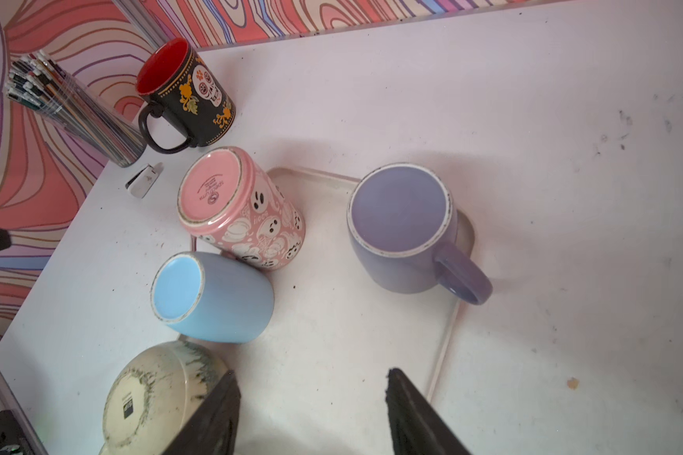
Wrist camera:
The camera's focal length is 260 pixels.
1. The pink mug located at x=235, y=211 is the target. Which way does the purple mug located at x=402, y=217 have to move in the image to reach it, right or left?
left
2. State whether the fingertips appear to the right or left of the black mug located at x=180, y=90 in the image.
right
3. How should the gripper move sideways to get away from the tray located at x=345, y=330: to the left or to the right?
left
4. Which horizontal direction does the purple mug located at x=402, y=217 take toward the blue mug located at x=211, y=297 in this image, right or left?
left
